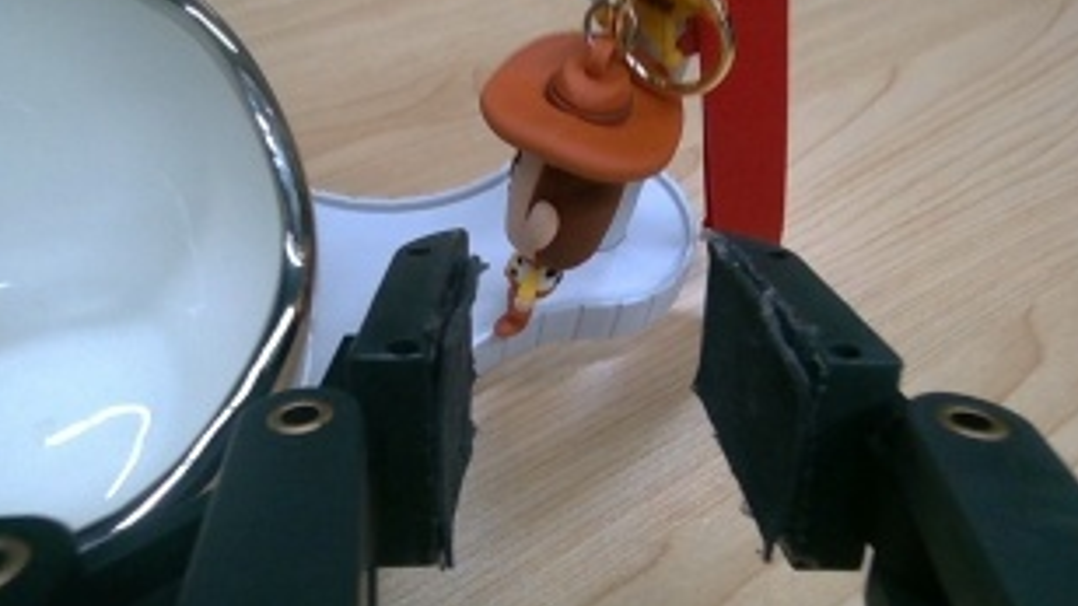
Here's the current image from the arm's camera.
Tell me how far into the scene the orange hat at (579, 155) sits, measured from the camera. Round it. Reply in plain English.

Roughly 13 centimeters from the viewpoint.

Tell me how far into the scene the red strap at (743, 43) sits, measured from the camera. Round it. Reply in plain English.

Roughly 14 centimeters from the viewpoint.

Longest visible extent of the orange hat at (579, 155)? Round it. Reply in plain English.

4 centimeters, roughly.

